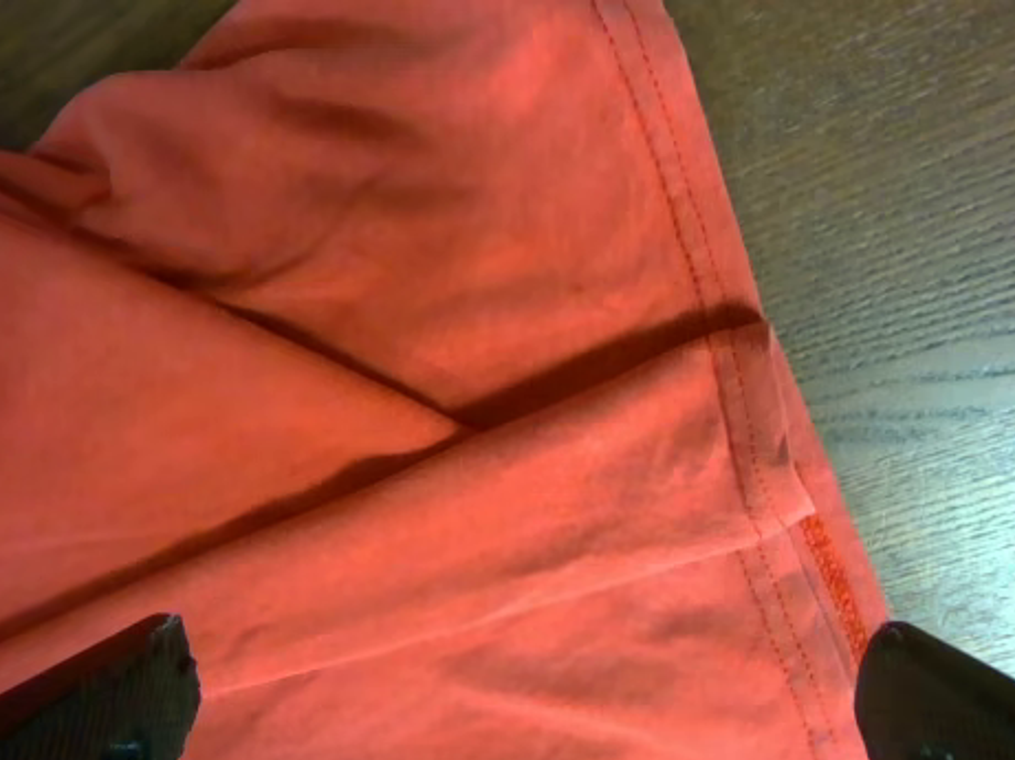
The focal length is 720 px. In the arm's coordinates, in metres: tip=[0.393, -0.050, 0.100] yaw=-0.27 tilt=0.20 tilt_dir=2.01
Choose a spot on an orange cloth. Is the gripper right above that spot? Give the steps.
Orange cloth: at (309, 371)
Where the gripper would land: (579, 417)
Error right in the picture ≈ -0.078 m
Error up in the picture ≈ 0.009 m
Picture right, in the arm's axes = (cos(yaw), sin(yaw)) = (cos(-0.27), sin(-0.27)) = (0.964, -0.267)
Picture up, in the arm's axes = (-sin(yaw), cos(yaw)) = (0.267, 0.964)
Move = error right × picture right + error up × picture up = -0.078 × (0.964, -0.267) + 0.009 × (0.267, 0.964) = (-0.073, 0.030) m
New position = tip + move = (0.393, -0.050) + (-0.073, 0.030) = (0.320, -0.020) m
Distance to move = √((-0.073)² + 0.030²) = 0.079 m
Lined up (within 0.02 m)? 0.079 ≥ 0.02, so no
